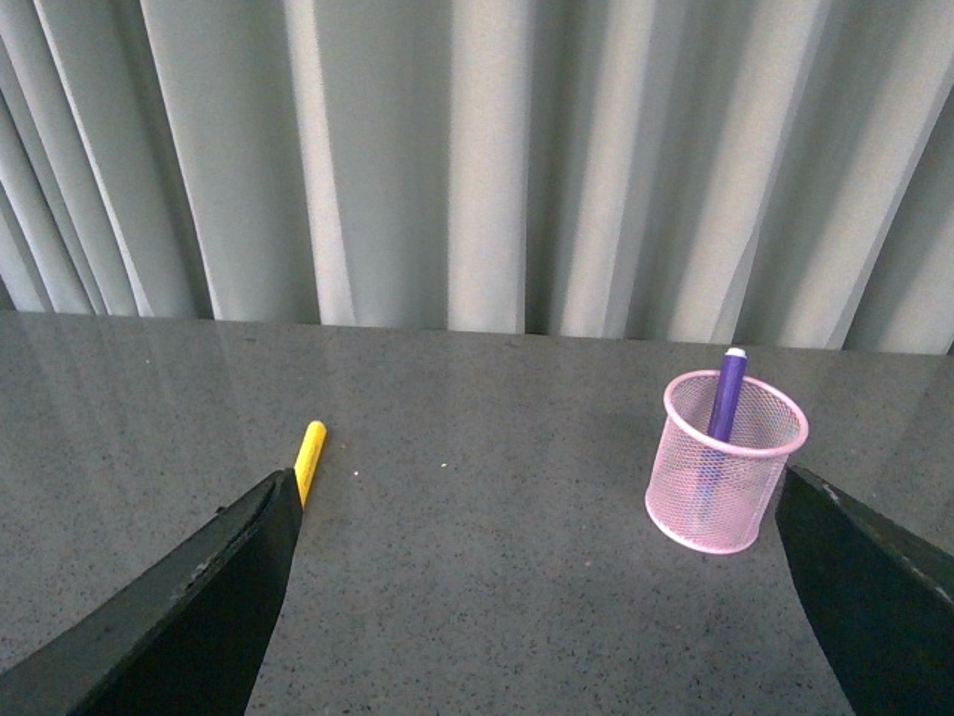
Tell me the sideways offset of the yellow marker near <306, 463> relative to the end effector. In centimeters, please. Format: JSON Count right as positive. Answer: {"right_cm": -13.9}
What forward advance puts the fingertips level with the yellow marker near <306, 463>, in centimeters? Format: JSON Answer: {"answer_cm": 28.1}
